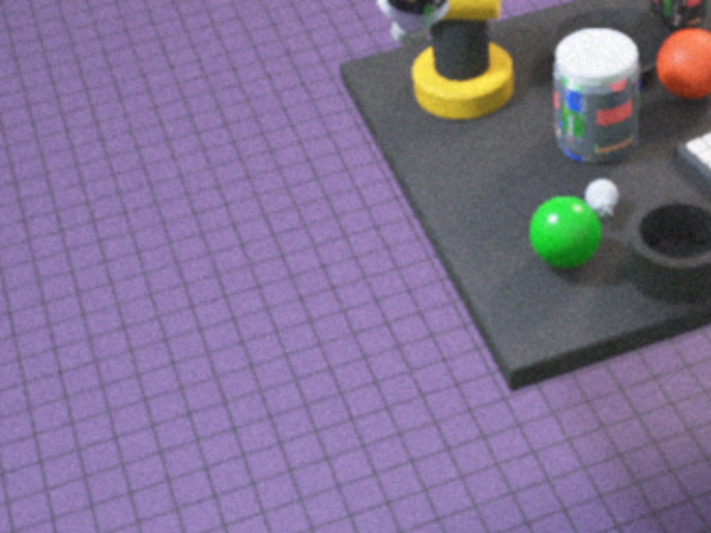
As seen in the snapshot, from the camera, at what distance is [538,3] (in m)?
2.835

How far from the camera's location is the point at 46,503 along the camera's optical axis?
6.770 ft

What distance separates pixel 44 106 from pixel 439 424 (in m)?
1.122

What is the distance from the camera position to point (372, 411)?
6.926 feet

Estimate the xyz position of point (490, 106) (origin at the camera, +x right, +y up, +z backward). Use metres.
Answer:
(0.145, 0.172, -1.516)

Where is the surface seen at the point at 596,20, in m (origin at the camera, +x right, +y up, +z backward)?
(0.274, 0.281, -1.599)

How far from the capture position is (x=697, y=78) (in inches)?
57.41

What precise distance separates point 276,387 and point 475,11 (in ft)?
2.908

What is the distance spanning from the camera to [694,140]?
1.432 meters

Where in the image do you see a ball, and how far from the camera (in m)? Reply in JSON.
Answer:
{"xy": [690, 63], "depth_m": 1.454}

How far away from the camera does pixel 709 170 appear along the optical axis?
1.396 meters

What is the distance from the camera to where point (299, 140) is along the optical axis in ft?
8.527

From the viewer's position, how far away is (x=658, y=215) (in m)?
1.324
